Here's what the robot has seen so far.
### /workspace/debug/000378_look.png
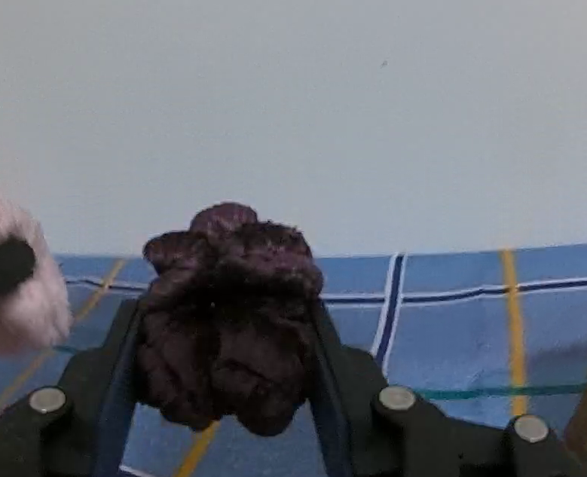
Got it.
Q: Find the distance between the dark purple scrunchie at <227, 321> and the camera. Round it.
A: 0.10 meters
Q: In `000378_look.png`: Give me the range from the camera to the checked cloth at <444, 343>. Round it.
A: 0.23 meters
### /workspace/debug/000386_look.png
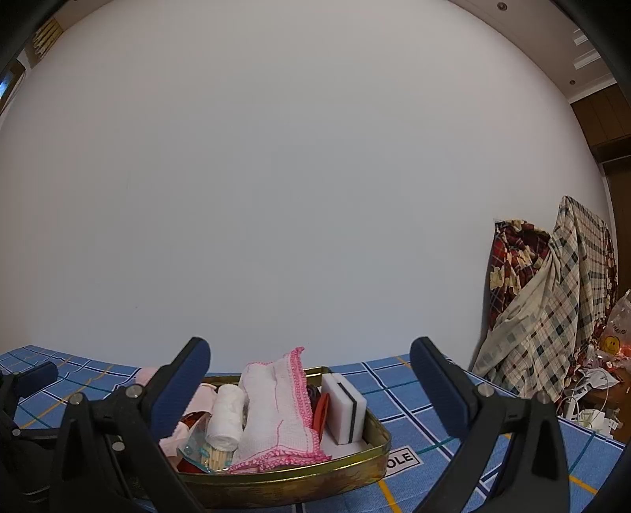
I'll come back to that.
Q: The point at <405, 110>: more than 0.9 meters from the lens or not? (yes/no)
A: no
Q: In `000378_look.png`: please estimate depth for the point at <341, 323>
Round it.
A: 0.26 meters
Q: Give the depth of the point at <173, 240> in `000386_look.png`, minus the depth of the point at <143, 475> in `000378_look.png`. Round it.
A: 0.22 meters
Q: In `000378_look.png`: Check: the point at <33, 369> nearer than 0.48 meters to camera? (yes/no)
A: yes
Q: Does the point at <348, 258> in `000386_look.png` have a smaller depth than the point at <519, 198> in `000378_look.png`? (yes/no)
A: no
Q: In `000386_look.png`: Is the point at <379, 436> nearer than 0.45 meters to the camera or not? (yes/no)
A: yes
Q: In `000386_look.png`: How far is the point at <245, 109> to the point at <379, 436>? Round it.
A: 0.57 meters
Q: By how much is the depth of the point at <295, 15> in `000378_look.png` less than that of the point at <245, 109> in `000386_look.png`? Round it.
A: 0.16 meters
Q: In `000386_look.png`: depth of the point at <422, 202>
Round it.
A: 0.47 meters
